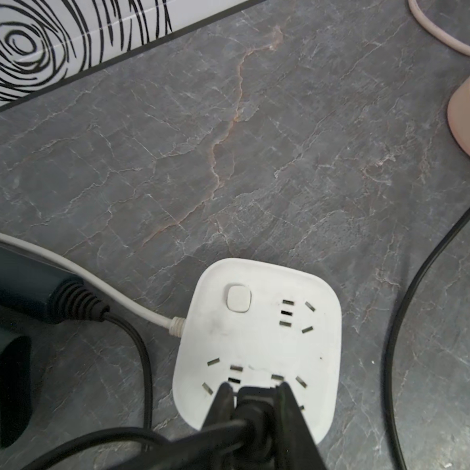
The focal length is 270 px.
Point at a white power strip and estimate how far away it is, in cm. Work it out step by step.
Position in the image: (261, 336)
Edge pixels: (181, 339), (340, 357)
Apparent size = √((340 − 181)² + (357 − 339)²) = 160 px
True size ≈ 9.8 cm
Depth = focal length × true size ÷ apparent size = 270 × 9.8 ÷ 160 = 16.5 cm
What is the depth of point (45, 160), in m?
0.23
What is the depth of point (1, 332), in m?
0.14
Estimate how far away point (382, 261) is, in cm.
21.5
